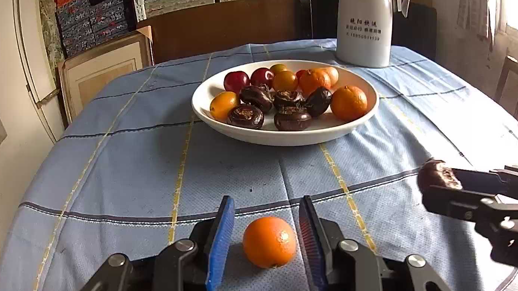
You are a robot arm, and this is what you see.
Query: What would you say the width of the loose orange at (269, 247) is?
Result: 3.5 cm
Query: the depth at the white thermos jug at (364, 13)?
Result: 40.6 cm
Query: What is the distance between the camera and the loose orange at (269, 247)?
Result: 13.2 cm
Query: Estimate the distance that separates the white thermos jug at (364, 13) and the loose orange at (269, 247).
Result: 49.7 cm
